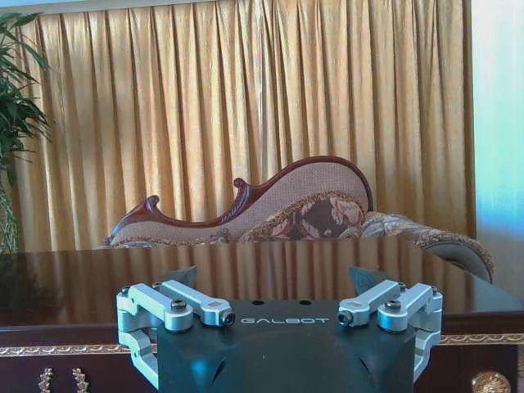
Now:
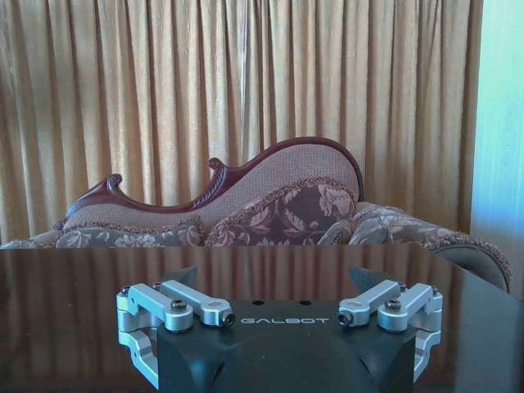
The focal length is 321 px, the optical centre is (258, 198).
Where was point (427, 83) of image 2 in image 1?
[429, 101]
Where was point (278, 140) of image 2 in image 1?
[294, 160]
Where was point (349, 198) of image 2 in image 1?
[358, 208]
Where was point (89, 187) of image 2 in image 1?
[128, 208]
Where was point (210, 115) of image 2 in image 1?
[232, 140]
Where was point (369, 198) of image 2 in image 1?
[380, 208]
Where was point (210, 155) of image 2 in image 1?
[234, 176]
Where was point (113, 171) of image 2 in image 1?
[148, 194]
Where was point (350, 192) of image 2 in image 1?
[359, 203]
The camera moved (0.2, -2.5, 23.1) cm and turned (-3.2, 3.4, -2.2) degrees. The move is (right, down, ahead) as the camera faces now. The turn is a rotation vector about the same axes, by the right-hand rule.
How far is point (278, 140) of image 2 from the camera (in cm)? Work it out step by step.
Same point in image 1: (294, 160)
Lens distortion: small
Corrected for the turn = (294, 160) rotated by (3.2, -3.4, 2.2) degrees = (277, 143)
Shift in y = 143 − 140 = 3 px, too small to triangulate
Depth ≈ 227.8 cm
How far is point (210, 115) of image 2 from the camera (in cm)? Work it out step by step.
Same point in image 1: (232, 140)
Lens distortion: small
Corrected for the turn = (232, 140) rotated by (3.2, -3.4, 2.2) degrees = (215, 119)
Shift in x = 215 − 210 = 5 px, too small to triangulate
Depth ≈ 222.6 cm
